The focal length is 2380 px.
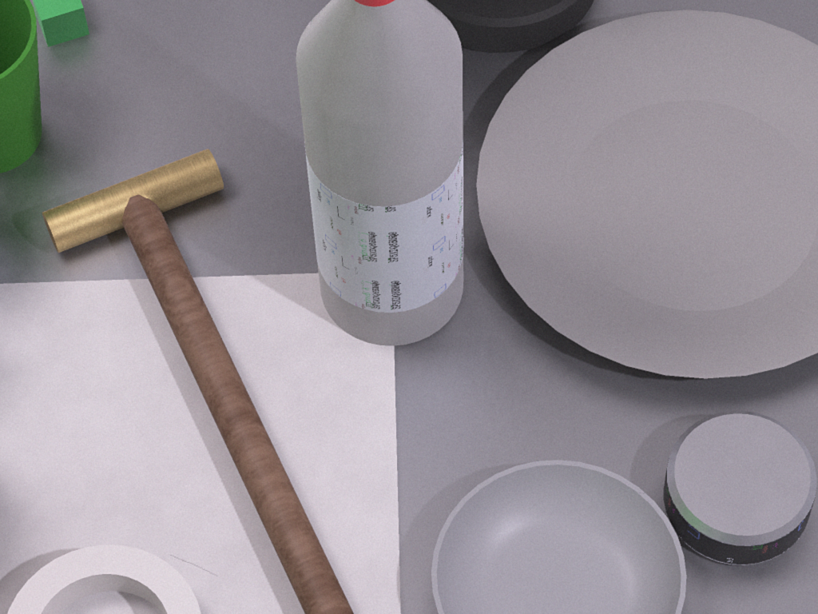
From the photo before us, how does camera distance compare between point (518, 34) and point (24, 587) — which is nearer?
point (24, 587)

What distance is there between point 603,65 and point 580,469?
0.965ft

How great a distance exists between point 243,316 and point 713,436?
296mm

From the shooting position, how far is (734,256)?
4.776ft

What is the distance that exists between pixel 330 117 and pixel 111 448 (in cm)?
27.9

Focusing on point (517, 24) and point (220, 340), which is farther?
point (517, 24)

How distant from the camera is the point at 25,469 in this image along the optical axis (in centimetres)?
139.6

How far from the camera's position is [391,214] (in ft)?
4.286

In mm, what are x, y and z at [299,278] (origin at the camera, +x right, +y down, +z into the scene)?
(-67, -17, 1458)

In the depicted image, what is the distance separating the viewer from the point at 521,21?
1514mm

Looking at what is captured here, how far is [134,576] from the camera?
133.4cm

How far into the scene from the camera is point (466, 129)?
151.2cm

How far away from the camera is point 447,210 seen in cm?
133.5

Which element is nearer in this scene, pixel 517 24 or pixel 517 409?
pixel 517 409

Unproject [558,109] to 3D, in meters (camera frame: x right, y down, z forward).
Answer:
(0.095, -0.125, 1.503)

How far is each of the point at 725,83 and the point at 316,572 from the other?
0.428 m

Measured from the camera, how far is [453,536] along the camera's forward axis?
1344 mm
